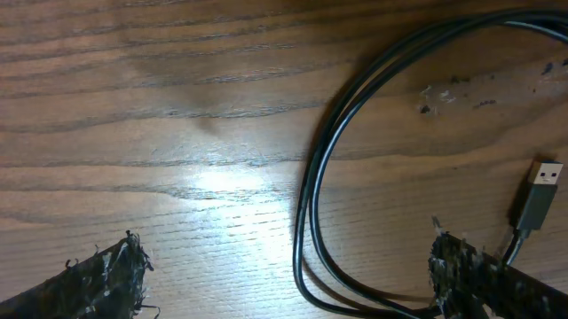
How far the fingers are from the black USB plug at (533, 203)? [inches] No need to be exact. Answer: 6
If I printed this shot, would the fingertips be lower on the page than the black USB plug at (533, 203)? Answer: yes
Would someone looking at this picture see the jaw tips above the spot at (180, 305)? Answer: yes
